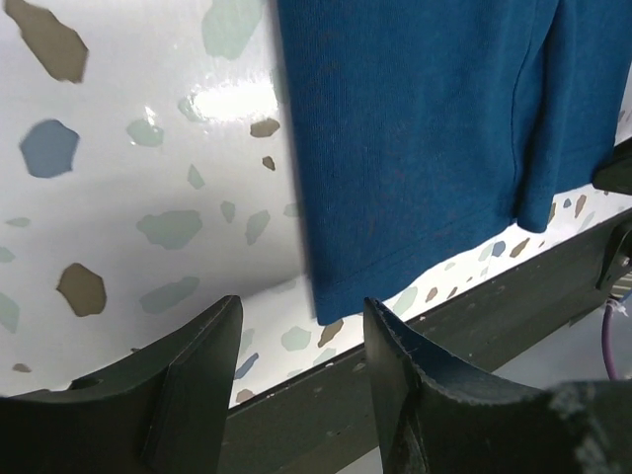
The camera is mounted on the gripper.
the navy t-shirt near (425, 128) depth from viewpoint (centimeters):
16
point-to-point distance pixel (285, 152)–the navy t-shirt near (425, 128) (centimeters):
6
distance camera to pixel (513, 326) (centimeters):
31
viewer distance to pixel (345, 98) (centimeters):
13
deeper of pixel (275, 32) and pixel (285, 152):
pixel (285, 152)
